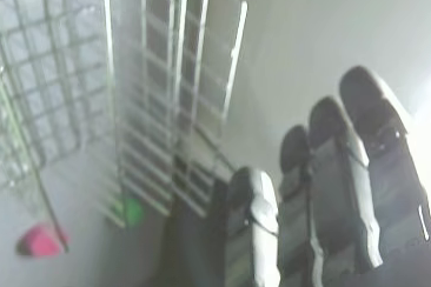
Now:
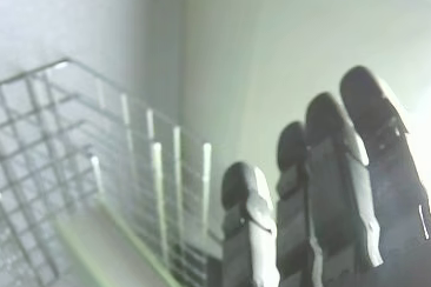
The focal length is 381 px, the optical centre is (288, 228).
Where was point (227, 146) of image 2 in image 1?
[250, 44]
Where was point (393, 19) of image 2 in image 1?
out of view
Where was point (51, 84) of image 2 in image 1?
out of view
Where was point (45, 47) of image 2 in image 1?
out of view
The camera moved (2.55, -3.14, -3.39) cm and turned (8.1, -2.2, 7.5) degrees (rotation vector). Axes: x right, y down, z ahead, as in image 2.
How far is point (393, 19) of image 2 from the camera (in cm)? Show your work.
In image 1: out of view, so can't triangulate
Estimated depth ≈ 33.3 cm
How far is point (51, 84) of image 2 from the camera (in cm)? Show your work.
In image 1: out of view, so can't triangulate
Estimated depth ≈ 29.6 cm
